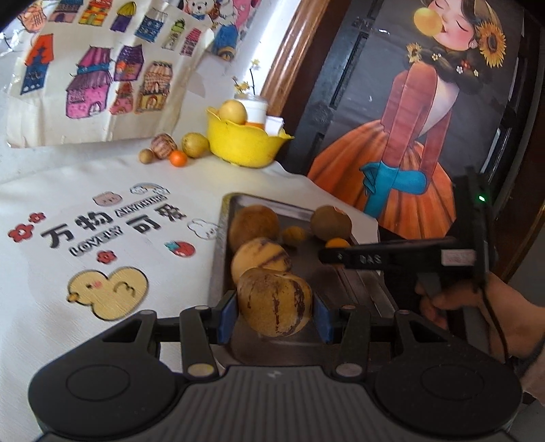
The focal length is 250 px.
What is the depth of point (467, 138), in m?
0.668
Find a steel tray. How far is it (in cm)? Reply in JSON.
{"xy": [218, 258], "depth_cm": 23.3}
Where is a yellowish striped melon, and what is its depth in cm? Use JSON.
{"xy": [274, 301], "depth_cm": 13.3}
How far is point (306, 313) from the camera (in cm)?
13.5
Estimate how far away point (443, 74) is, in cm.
60.2
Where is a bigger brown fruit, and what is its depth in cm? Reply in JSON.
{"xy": [254, 223], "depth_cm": 25.4}
